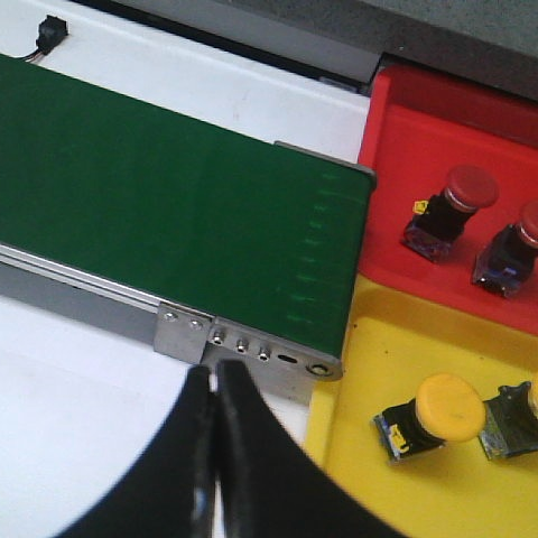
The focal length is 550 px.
> distance gripper fingertips→the yellow tray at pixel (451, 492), in centimetres? Roughly is fine. Reply in plain English.
Distance from the claw tips to the yellow tray is estimated at 30 cm.
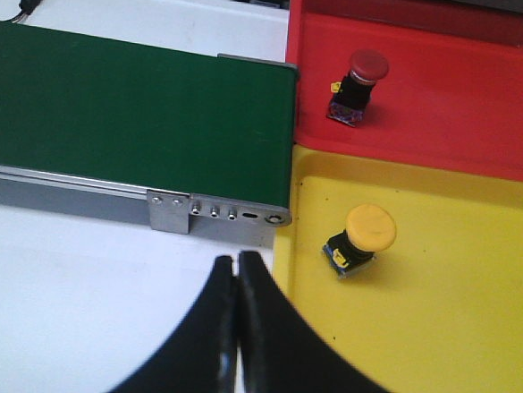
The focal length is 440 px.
> distance gripper fingertips→the bright yellow tray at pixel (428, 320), in centimetres? Roughly is fine. Reply in plain English.
Distance from the claw tips to the bright yellow tray is estimated at 31 cm.
